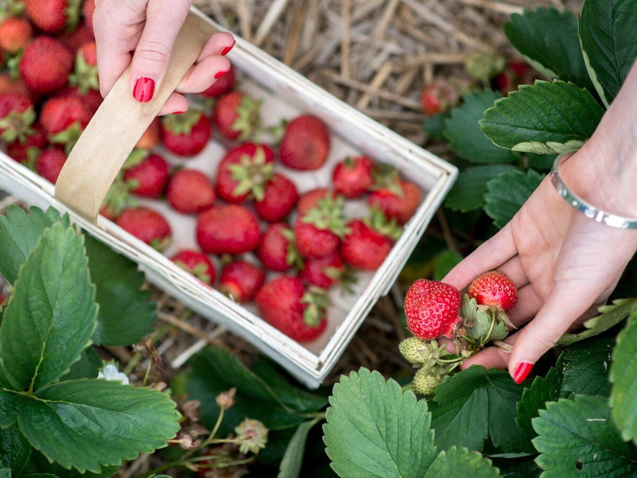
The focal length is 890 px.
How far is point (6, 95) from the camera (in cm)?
56.5
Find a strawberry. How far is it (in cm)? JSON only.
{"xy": [293, 308], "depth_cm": 56.7}
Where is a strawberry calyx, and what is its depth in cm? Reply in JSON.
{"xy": [252, 175], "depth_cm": 58.8}
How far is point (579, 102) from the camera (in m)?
0.459
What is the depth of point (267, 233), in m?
0.593
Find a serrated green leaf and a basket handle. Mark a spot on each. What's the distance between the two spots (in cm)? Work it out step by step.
Serrated green leaf: pixel (543, 118), depth ≈ 46.2 cm
Basket handle: pixel (122, 127), depth ≈ 46.5 cm
Difference in the image plane ≈ 21.9 cm
Depth difference = 46.5 - 46.2 = 0.3 cm
Total distance = √(difference in the image plane² + depth difference²) = √(21.9² + 0.3²) = 21.9 cm
